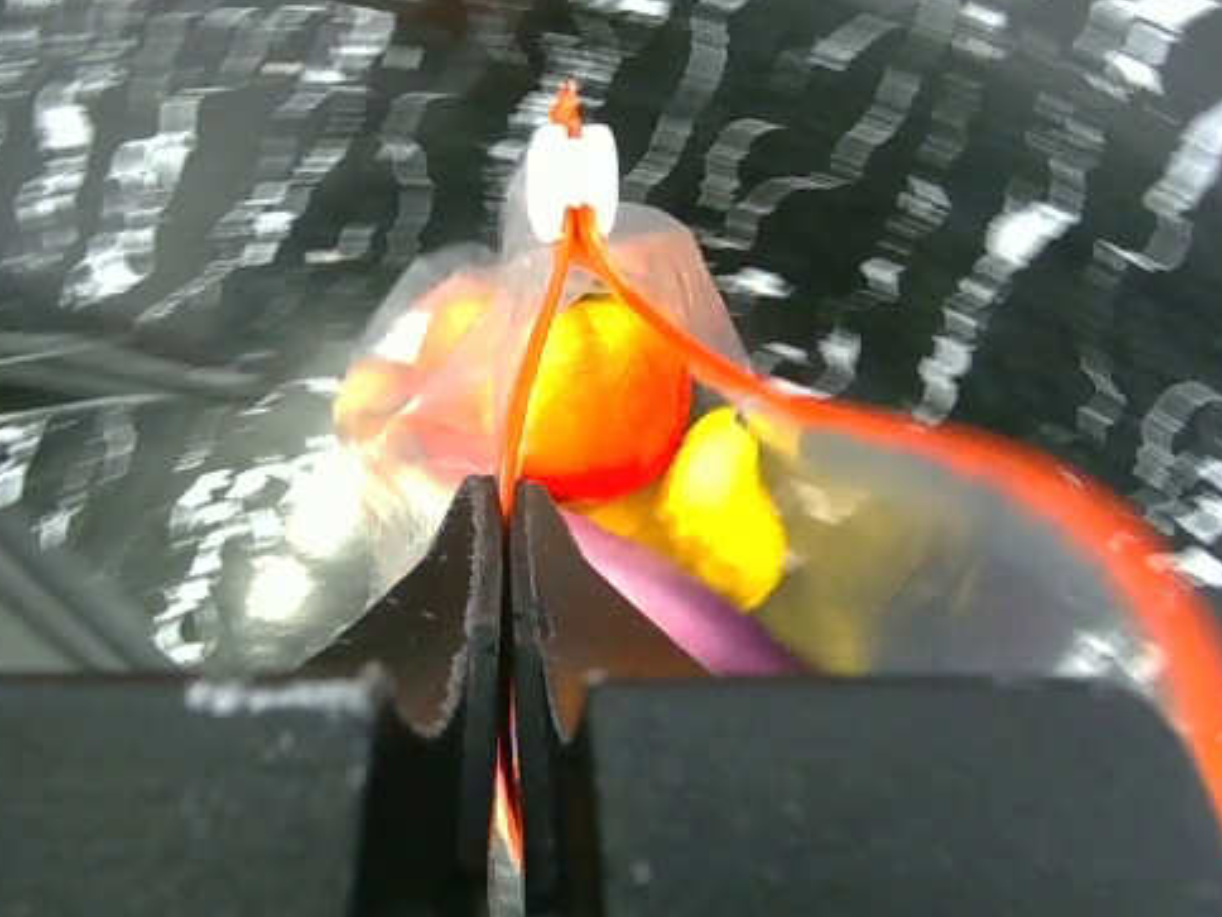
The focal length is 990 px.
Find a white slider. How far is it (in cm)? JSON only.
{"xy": [571, 170], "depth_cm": 14.0}
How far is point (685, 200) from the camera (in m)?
0.408
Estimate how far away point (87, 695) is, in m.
0.034
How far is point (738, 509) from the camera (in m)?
0.287
